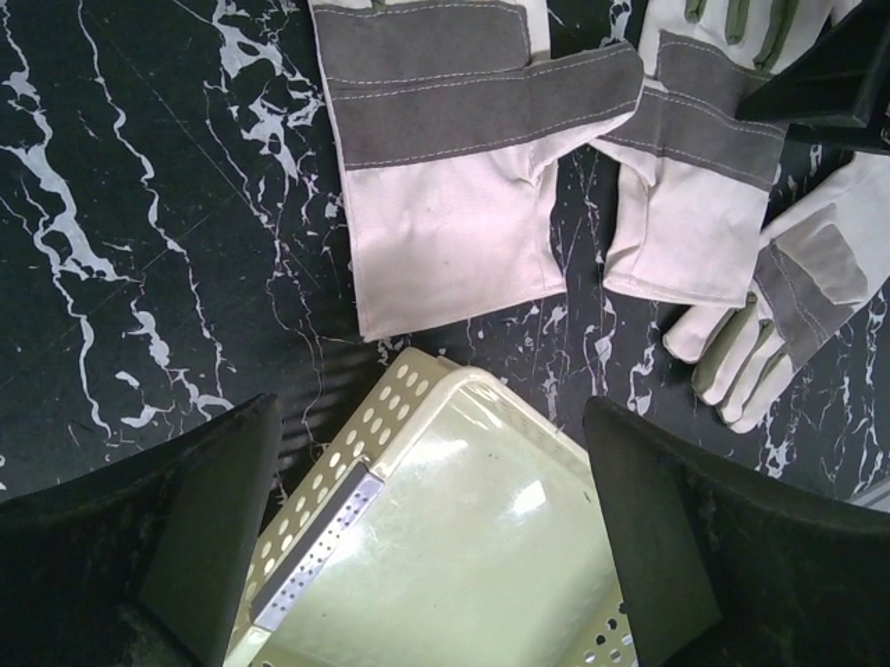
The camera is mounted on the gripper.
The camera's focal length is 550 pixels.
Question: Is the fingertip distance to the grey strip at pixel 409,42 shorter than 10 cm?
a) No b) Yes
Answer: a)

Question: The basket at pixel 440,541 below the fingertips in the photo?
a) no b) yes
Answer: b)

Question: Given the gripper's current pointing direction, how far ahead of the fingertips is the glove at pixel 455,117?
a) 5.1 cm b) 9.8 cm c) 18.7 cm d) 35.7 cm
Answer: c)

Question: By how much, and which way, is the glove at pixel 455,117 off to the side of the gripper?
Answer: 1.0 cm right.

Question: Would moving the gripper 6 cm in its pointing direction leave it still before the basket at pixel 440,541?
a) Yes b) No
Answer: b)

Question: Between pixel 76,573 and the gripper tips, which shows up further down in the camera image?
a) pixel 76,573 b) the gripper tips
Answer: a)

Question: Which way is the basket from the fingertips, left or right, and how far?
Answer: 0.4 cm right.

